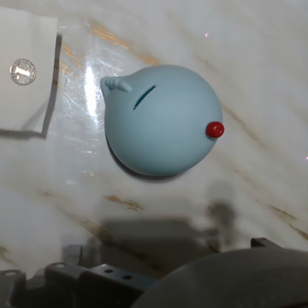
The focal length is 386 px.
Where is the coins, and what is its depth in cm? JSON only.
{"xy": [23, 72], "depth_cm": 37.6}
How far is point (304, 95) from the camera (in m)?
0.424
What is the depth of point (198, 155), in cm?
33.1
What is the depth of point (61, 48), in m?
0.424
